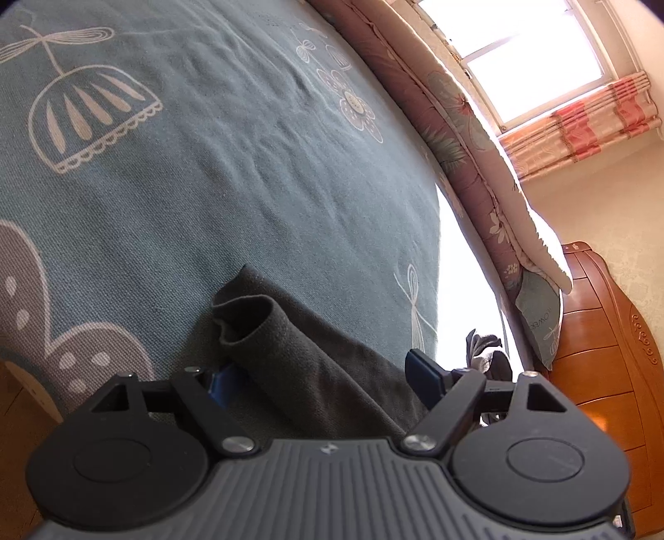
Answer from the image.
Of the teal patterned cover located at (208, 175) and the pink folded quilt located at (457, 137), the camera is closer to the teal patterned cover.
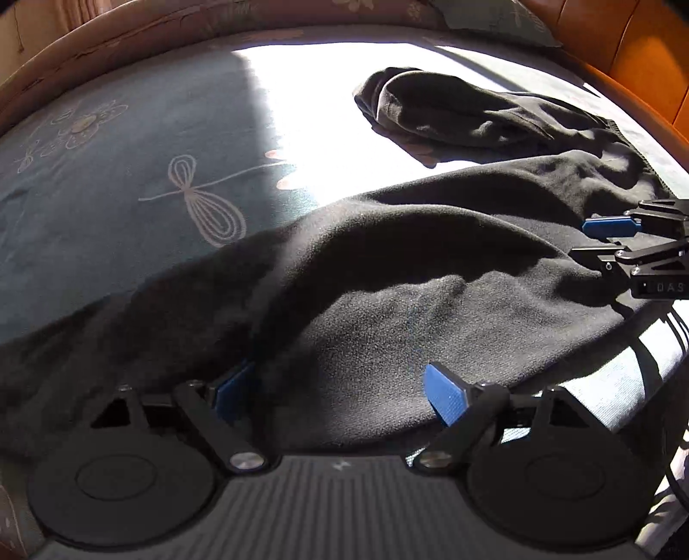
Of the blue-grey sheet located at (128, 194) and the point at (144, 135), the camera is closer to the blue-grey sheet located at (128, 194).
